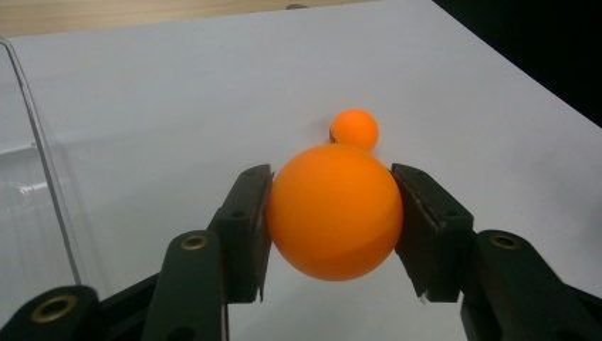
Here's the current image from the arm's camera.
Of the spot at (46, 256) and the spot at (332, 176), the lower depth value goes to the spot at (332, 176).
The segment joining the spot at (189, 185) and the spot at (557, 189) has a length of 0.36 metres.
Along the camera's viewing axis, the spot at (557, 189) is 0.32 metres out.
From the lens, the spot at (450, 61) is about 0.41 metres away.
